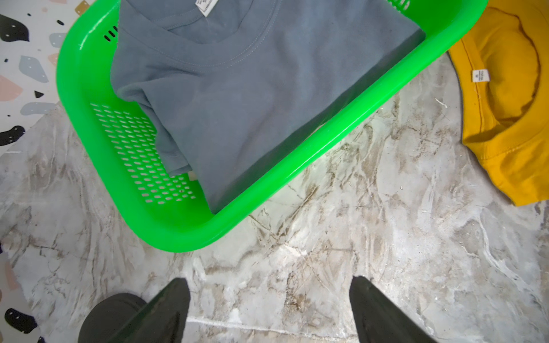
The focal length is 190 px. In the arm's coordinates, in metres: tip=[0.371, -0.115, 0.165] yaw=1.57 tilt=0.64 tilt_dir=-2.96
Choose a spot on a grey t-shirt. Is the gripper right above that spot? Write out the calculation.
Grey t-shirt: pixel (237, 79)
Going straight down, the gripper lands at: (287, 239)
Offset right in the picture ≈ -0.046 m
Offset up in the picture ≈ 0.163 m
Picture right, in the arm's axes = (cos(yaw), sin(yaw)) = (cos(1.57), sin(1.57)) = (0.001, 1.000)
Picture up, in the arm's axes = (-sin(yaw), cos(yaw)) = (-1.000, 0.001)
Move = offset right × picture right + offset up × picture up = -0.046 × (0.001, 1.000) + 0.163 × (-1.000, 0.001) = (-0.163, -0.046) m
New position = tip + move = (0.371, -0.115) + (-0.163, -0.046) = (0.208, -0.161) m
Length of the move = √((-0.163)² + (-0.046)²) = 0.169 m
Lined up (within 0.02 m)? 0.169 ≥ 0.02, so no
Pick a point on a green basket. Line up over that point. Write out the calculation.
Green basket: pixel (161, 203)
Going straight down, the gripper lands at: (287, 239)
Offset right in the picture ≈ -0.123 m
Offset up in the picture ≈ 0.042 m
Picture right, in the arm's axes = (cos(yaw), sin(yaw)) = (cos(1.57), sin(1.57)) = (0.001, 1.000)
Picture up, in the arm's axes = (-sin(yaw), cos(yaw)) = (-1.000, 0.001)
Move = offset right × picture right + offset up × picture up = -0.123 × (0.001, 1.000) + 0.042 × (-1.000, 0.001) = (-0.042, -0.123) m
New position = tip + move = (0.371, -0.115) + (-0.042, -0.123) = (0.329, -0.238) m
Length of the move = √((-0.042)² + (-0.123)²) = 0.130 m
Lined up before moving (within 0.02 m)? 0.130 ≥ 0.02, so no
